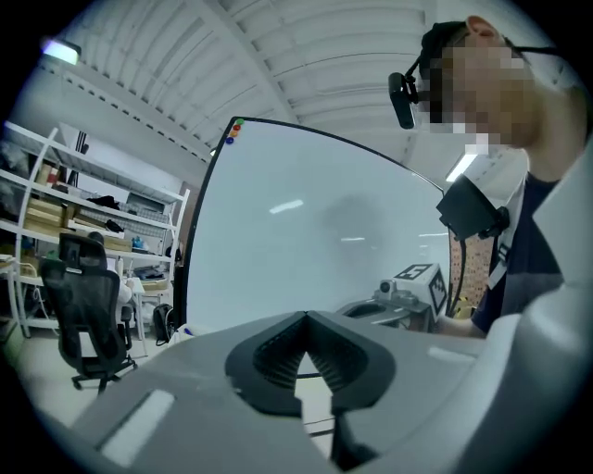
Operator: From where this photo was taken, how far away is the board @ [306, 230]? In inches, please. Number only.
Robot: 16.2
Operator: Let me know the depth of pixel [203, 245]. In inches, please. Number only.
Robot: 13.6
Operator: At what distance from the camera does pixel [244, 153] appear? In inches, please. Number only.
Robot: 15.7
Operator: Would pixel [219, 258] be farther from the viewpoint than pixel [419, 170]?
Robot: No.
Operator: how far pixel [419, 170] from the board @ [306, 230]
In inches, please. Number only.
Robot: 106.4
